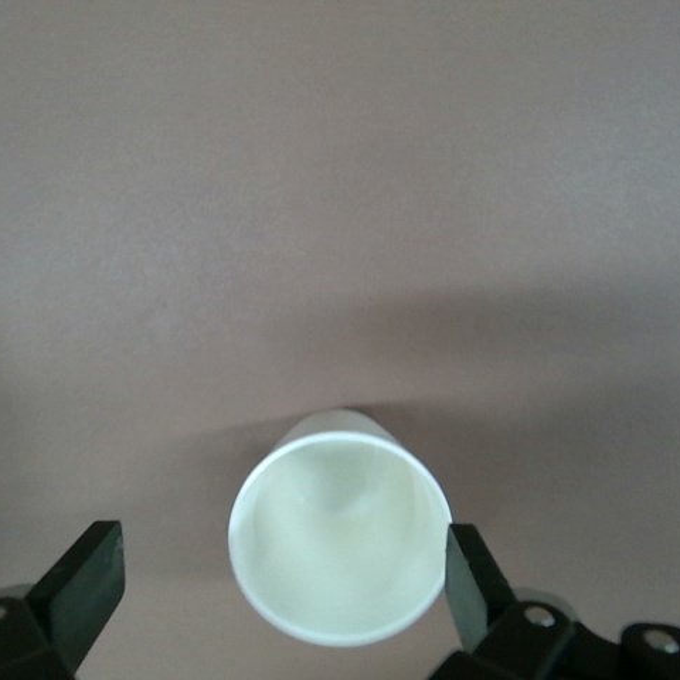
the cup at (342, 546) distance to camera	24.6 centimeters
the cup at (342, 546) horizontal offset from tool tip	2.1 centimeters right
